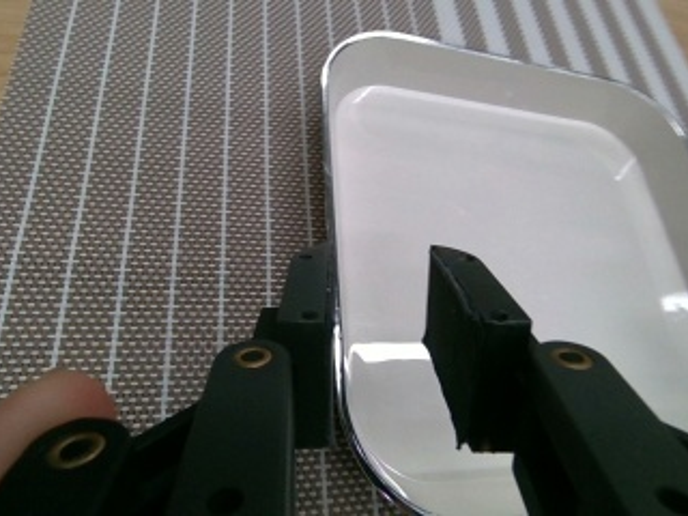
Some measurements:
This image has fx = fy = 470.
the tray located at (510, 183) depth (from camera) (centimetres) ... 17.4
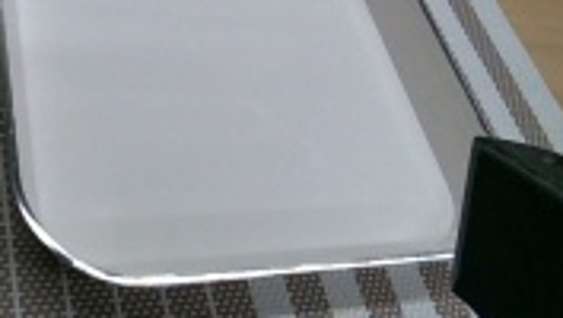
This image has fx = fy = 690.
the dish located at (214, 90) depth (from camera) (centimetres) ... 22.3
